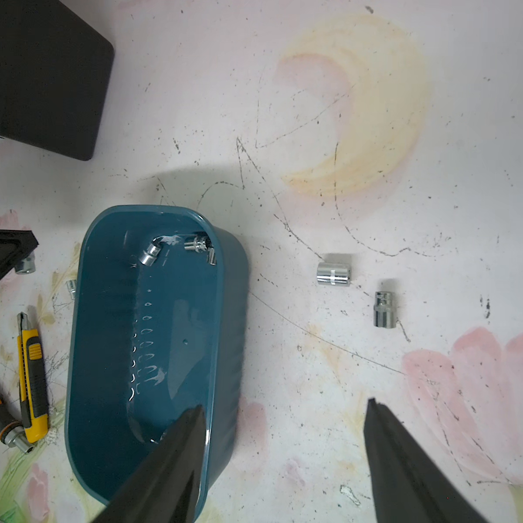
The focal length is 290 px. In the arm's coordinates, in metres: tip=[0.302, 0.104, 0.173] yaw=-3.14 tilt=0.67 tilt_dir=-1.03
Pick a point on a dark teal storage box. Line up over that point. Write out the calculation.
Dark teal storage box: pixel (166, 353)
Where the gripper would land: (356, 341)
Offset right in the picture ~ -0.201 m
Offset up in the picture ~ -0.026 m
Picture right, in the arm's axes = (cos(yaw), sin(yaw)) = (cos(-3.14), sin(-3.14)) = (-1.000, -0.002)
Picture up, in the arm's axes = (-sin(yaw), cos(yaw)) = (0.002, -1.000)
Move = offset right * picture right + offset up * picture up = -0.201 * (-1.000, -0.002) + (-0.026) * (0.002, -1.000) = (0.201, 0.026) m
Target = tip + move = (0.302, 0.104) + (0.201, 0.026) = (0.503, 0.130) m
Distance to move = sqrt(0.201**2 + 0.026**2) = 0.203 m
Lined up to begin with (within 0.02 m)? 0.203 >= 0.02, so no
